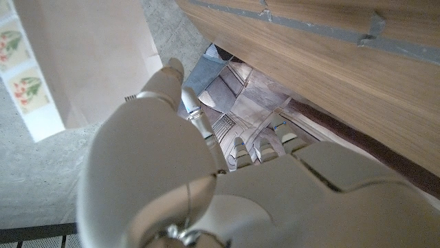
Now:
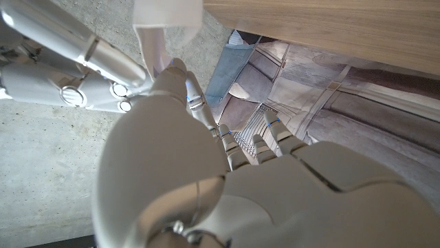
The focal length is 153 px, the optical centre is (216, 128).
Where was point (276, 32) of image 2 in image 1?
[244, 56]
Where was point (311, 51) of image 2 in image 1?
[267, 79]
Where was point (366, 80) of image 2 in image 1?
[298, 111]
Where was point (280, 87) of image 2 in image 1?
[241, 103]
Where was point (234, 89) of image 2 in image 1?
[203, 96]
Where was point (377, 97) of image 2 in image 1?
[303, 125]
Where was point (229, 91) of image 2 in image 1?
[199, 97]
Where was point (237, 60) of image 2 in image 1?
[210, 71]
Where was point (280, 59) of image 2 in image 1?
[244, 79]
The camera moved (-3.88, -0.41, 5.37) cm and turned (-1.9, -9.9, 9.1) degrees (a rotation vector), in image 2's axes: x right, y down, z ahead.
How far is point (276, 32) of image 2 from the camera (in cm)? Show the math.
In image 1: (244, 56)
Lens distortion: small, but non-square pixels can throw off triangulation
Depth by eye ≈ 50.8 cm
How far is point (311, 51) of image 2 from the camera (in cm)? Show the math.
In image 1: (267, 79)
Lens distortion: small, but non-square pixels can throw off triangulation
Depth by eye ≈ 47.7 cm
